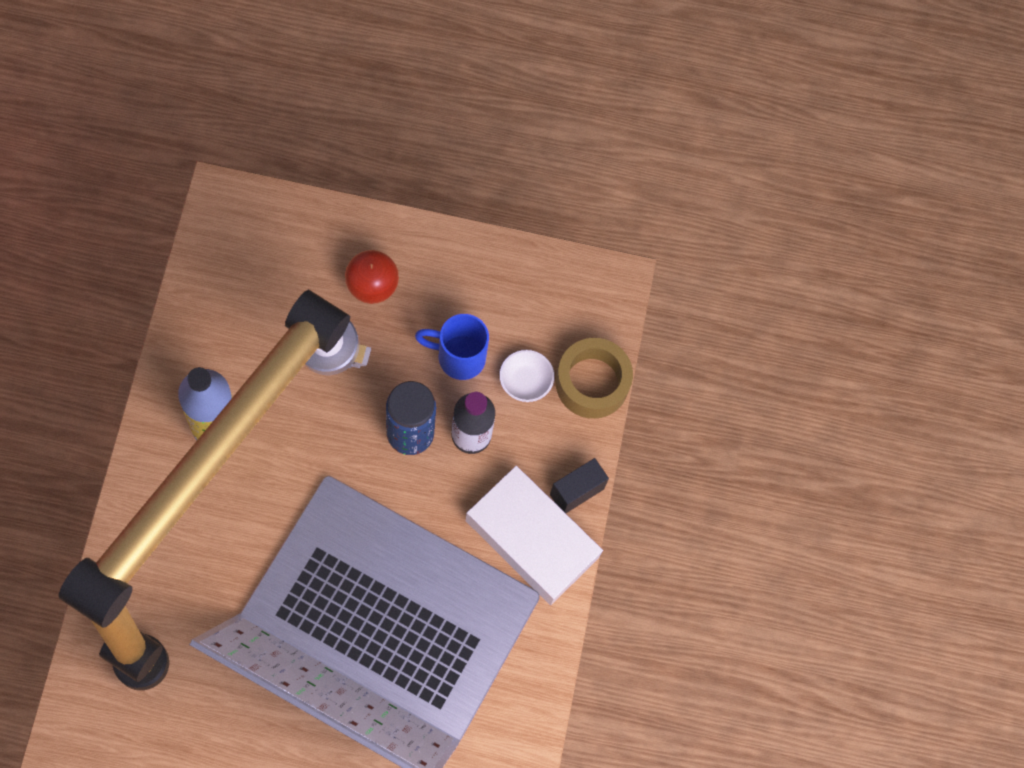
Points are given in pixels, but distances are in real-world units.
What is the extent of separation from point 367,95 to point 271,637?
4.623 ft

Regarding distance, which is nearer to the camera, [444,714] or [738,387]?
[444,714]

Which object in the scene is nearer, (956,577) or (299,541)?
(299,541)

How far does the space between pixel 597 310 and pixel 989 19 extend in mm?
1468

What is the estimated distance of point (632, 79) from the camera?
3445mm

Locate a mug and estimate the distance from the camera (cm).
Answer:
[459,345], 250.9 cm

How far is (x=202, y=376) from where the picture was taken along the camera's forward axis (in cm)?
224.9

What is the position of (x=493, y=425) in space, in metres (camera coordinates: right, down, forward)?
(-0.026, 0.058, 2.402)

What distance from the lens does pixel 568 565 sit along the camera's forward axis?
237.0cm

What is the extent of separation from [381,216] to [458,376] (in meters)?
0.28

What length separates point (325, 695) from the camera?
7.237 feet

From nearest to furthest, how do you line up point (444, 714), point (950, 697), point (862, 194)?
point (444, 714), point (950, 697), point (862, 194)

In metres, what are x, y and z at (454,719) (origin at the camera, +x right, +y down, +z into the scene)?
(-0.078, 0.458, 2.332)

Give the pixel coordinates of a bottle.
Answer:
(473, 423)

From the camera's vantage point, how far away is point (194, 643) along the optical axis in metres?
2.14

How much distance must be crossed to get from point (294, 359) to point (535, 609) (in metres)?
0.56

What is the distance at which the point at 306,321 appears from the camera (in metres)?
2.09

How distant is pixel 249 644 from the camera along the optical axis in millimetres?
2247

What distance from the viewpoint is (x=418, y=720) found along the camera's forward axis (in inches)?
90.97
